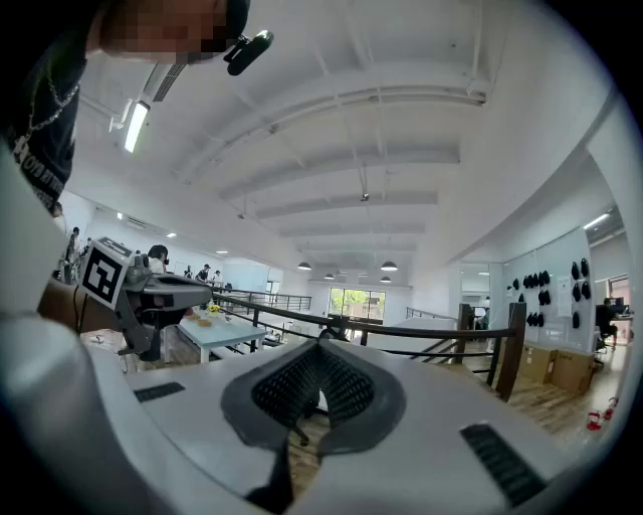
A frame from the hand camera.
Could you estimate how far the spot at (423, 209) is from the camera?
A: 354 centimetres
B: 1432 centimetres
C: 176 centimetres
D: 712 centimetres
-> A
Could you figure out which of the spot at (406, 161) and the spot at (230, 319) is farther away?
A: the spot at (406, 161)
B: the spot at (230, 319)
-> A
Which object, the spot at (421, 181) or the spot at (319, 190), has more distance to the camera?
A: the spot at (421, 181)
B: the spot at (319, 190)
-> B
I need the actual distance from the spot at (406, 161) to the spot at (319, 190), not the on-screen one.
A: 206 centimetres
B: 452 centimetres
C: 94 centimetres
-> A
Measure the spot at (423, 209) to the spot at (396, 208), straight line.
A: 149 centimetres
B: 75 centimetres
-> B
